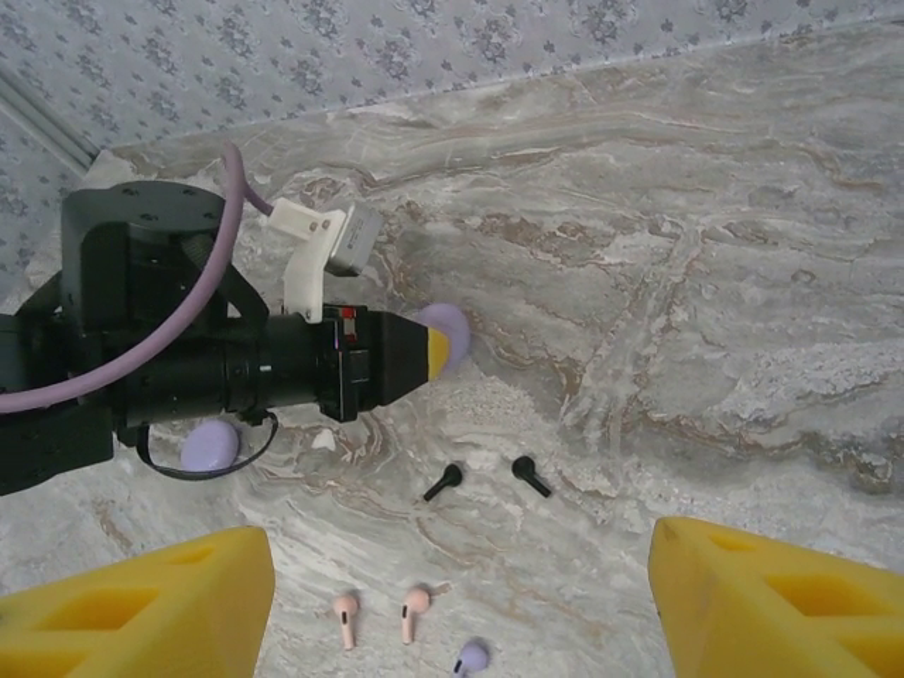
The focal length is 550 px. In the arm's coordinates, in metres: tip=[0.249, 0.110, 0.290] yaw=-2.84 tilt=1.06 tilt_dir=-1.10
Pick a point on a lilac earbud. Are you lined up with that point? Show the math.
Lilac earbud: pixel (473, 657)
Going straight down, the gripper lands at: (605, 649)
Offset right in the picture: about -0.078 m
Offset up in the picture: about -0.002 m
Picture right, in the arm's axes = (cos(yaw), sin(yaw)) = (cos(-2.84), sin(-2.84)) = (-0.955, -0.297)
Picture up, in the arm's axes = (-sin(yaw), cos(yaw)) = (0.297, -0.955)
Move = offset right * picture right + offset up * picture up = -0.078 * (-0.955, -0.297) + (-0.002) * (0.297, -0.955) = (0.074, 0.025) m
Target = tip + move = (0.249, 0.110) + (0.074, 0.025) = (0.323, 0.135) m
Distance to move = sqrt(0.074^2 + 0.025^2) = 0.078 m
Lined up (within 0.02 m)? 0.078 >= 0.02, so no
